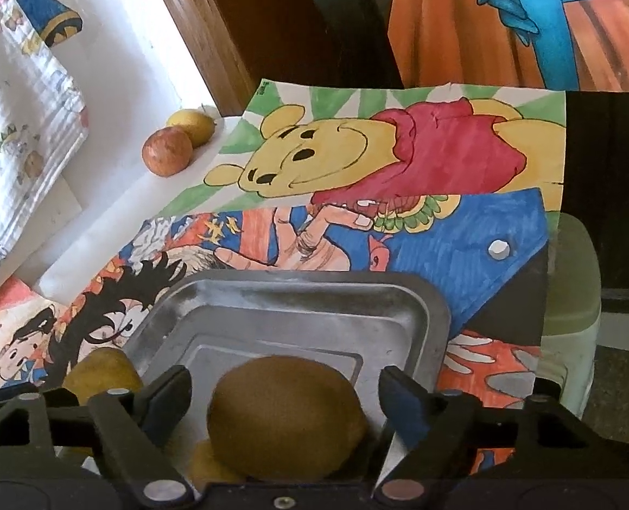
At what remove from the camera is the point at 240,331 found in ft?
0.786

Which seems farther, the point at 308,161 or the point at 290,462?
the point at 308,161

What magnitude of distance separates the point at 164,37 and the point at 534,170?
0.497 meters

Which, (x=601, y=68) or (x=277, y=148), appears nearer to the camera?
(x=277, y=148)

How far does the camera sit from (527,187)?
25.3 cm

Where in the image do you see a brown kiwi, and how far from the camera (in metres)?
(286,418), 0.127 metres

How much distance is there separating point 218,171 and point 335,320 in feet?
0.954

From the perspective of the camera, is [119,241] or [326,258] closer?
[326,258]

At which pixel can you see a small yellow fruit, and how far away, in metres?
(207, 464), 0.149 metres

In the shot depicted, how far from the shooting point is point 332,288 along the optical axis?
221 mm

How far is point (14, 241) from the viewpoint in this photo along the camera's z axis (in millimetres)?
369

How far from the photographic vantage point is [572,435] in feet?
0.217

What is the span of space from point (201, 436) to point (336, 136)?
0.316 meters

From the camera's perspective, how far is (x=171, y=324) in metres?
0.267

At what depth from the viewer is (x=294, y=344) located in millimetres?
216

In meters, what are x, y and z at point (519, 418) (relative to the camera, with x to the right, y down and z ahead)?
(0.047, 0.036, 0.078)

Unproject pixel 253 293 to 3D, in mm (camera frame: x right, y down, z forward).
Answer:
(-38, 24, 252)

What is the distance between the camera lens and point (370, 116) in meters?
0.411

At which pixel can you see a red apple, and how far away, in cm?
[167,150], 46.7 cm

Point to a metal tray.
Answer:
[435, 320]

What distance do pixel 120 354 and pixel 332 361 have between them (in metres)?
0.116
